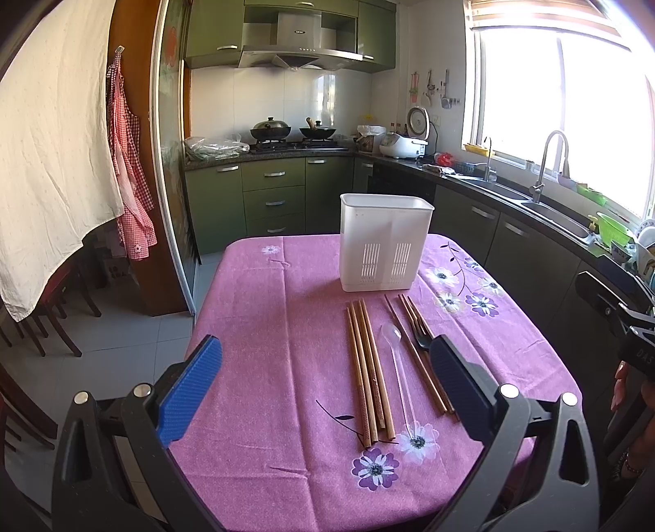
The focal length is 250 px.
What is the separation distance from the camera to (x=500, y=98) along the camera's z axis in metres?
1.105

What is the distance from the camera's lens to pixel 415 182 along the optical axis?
4.161 feet

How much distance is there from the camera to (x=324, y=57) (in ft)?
4.686

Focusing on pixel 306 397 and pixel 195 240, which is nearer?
pixel 306 397

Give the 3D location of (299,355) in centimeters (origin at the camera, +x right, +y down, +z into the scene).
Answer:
(-3.3, 11.3, 31.6)

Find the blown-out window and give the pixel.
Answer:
(573, 102)

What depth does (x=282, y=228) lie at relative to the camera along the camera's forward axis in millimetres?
1940

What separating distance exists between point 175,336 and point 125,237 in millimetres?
614

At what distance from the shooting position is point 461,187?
0.984 m

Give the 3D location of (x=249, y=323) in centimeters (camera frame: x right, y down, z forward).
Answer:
(-11.4, 8.2, 36.2)

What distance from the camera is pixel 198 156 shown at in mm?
1456

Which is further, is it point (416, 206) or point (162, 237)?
point (162, 237)

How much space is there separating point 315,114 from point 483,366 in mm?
2350

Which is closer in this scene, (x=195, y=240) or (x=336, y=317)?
(x=336, y=317)

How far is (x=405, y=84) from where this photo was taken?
5.543ft

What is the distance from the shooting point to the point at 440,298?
418 mm

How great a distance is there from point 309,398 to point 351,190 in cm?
188.9

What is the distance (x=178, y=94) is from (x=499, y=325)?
206.4 cm
